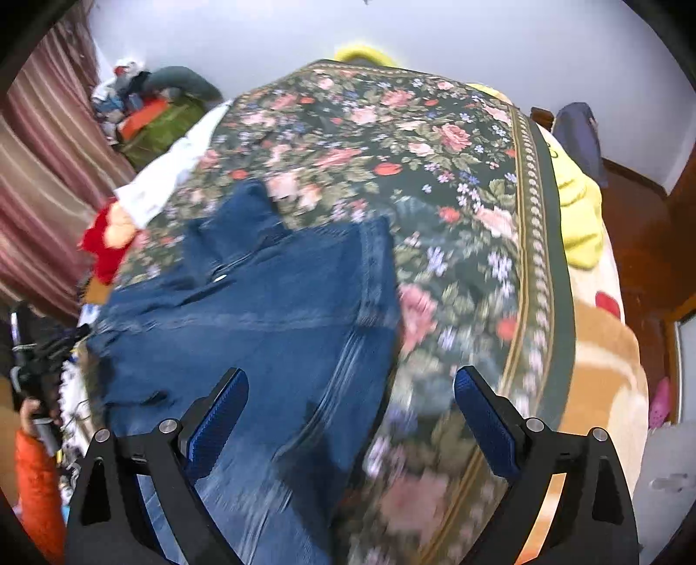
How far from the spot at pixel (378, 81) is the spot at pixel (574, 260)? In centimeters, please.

Roughly 52.3 centimeters.

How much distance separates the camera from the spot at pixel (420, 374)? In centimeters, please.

Roughly 20.9 centimeters.

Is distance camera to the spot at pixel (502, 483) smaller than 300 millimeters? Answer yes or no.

Yes.

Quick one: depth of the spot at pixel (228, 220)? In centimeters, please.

Roughly 31.0 centimeters.

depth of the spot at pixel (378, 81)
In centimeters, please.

Roughly 45.3 centimeters.

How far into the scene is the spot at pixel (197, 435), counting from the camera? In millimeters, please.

Roughly 60 millimeters.

